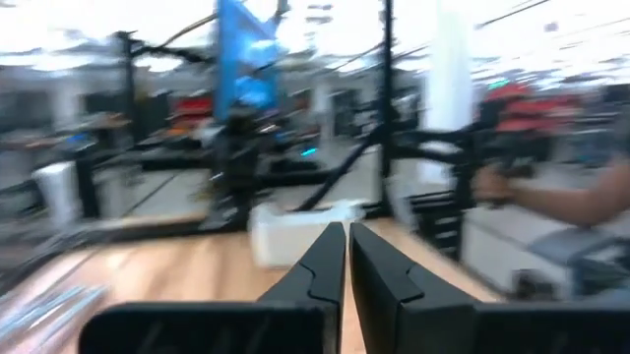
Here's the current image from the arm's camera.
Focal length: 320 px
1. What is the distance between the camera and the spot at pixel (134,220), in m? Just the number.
0.79
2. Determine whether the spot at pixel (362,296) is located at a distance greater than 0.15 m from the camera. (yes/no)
No
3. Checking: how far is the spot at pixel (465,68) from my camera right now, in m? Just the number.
2.83
